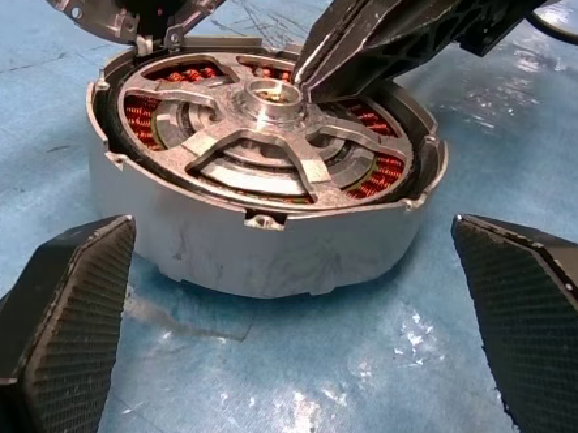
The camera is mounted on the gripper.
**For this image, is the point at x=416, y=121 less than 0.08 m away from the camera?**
no

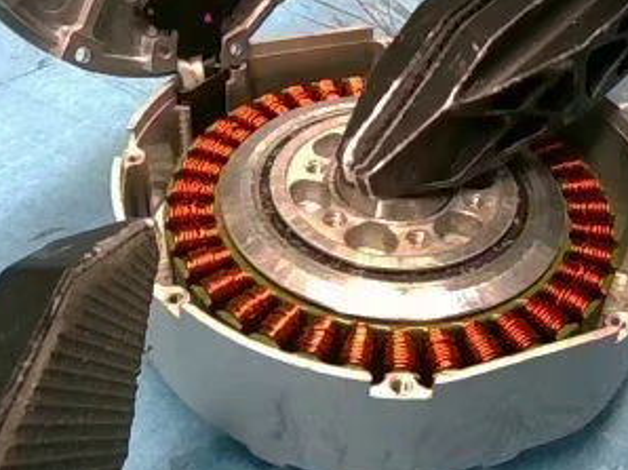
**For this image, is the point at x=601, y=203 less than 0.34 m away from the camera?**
yes

